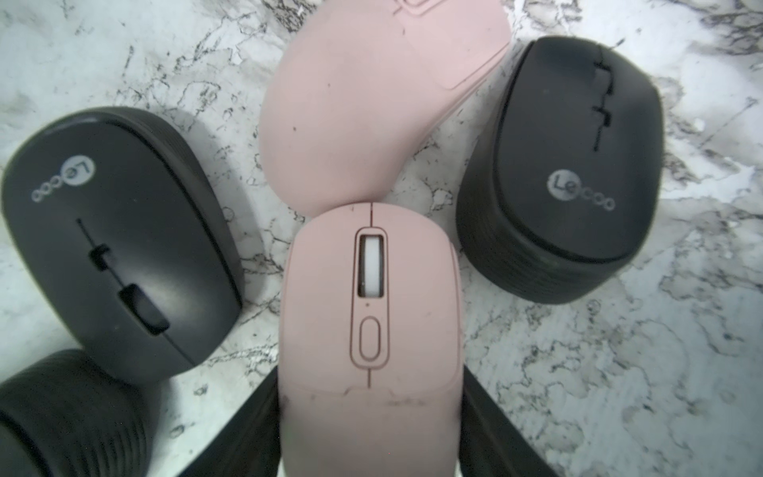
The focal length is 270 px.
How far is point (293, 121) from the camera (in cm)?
8.6
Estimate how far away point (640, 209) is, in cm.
7.9
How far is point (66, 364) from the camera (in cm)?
9.1
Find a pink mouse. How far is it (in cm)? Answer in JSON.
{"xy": [372, 358], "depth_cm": 6.8}
